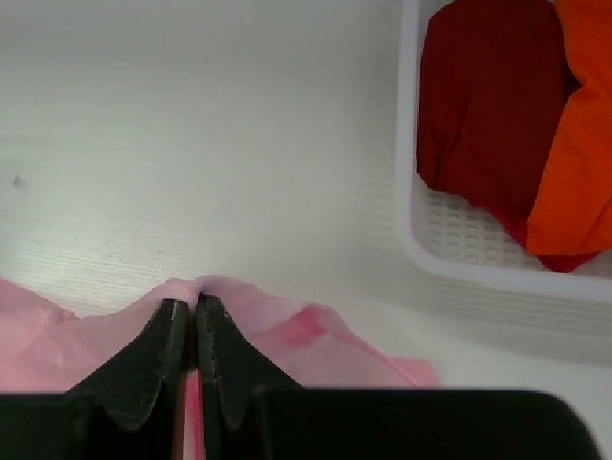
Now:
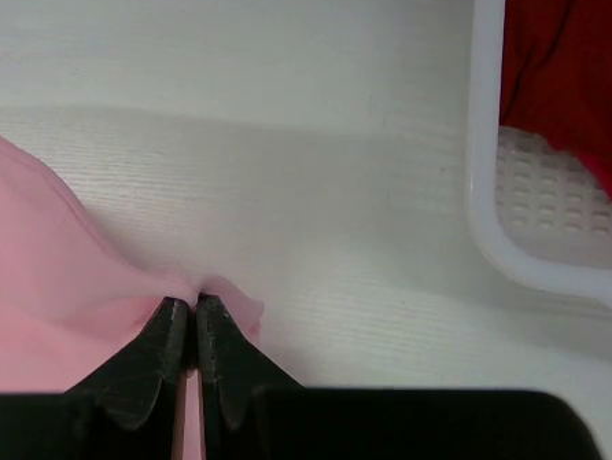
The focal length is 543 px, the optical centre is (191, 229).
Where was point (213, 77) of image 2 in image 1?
[240, 161]
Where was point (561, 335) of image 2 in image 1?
[487, 335]
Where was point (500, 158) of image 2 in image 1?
[437, 212]
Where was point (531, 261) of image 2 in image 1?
[433, 259]
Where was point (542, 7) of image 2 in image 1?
[447, 115]
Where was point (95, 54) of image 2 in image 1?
[161, 146]
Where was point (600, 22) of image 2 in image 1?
[481, 123]
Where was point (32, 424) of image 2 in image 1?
on the gripper
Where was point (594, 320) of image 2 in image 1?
[510, 324]
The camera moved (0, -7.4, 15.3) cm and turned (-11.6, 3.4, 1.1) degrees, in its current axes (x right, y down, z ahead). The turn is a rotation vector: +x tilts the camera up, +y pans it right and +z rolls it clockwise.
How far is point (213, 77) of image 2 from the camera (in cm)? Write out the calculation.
Match in image 1: (240, 161)
Lens distortion: small
Corrected for the turn = (240, 161) rotated by (11.6, -3.4, -1.1) degrees = (207, 45)
Disparity in y = 45 − 77 = -32 px
Pixels from centre = 45 − 229 = -184 px
Depth = (focal length × move down − pixels from centre × move ahead) / disparity = (543 × (-7.4) − (-184) × 15.3) / (-32) = (-4018.2 − (-2815.2)) / (-32) = -1203 / (-32) = 37.6 cm
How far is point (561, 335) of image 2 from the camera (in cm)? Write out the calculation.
Match in image 1: (487, 335)
Lens distortion: too large to triangulate
Depth by eye ≈ 32.1 cm
